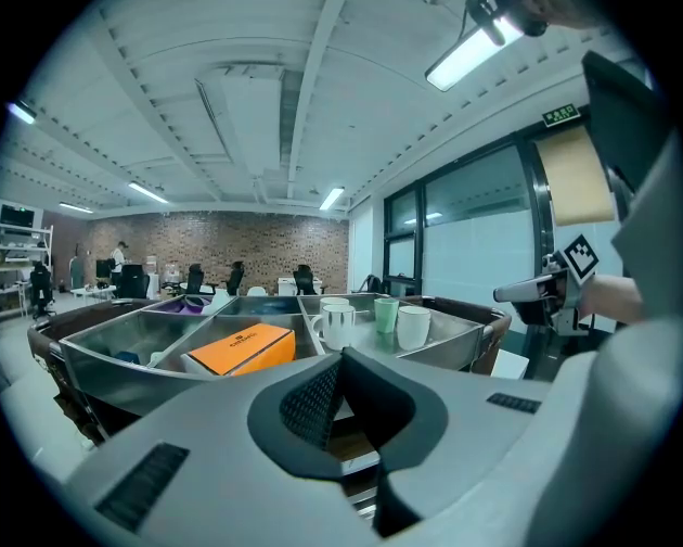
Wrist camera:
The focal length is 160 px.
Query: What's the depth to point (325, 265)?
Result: Close to 4330 mm.
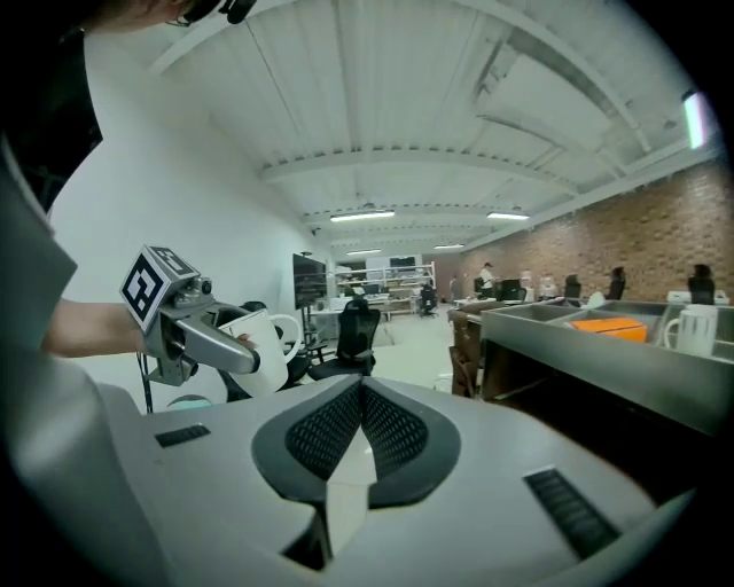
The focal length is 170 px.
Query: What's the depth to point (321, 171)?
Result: Close to 1924 mm.
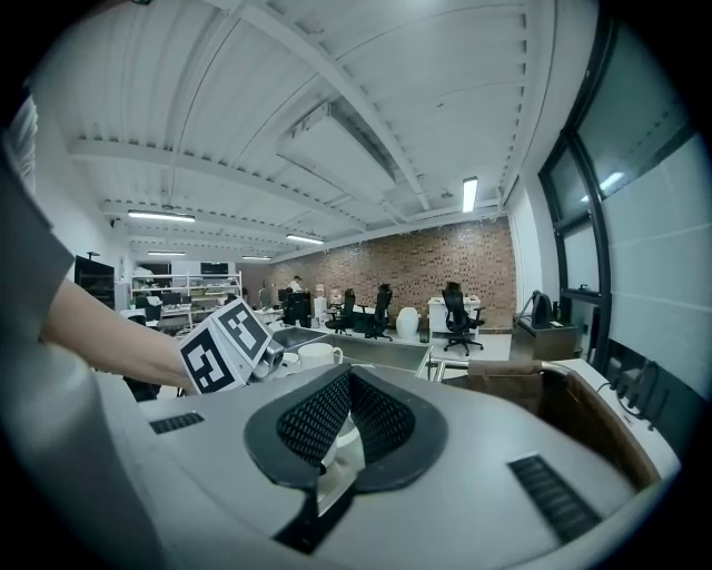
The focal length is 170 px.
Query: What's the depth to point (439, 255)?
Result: Close to 3511 mm.
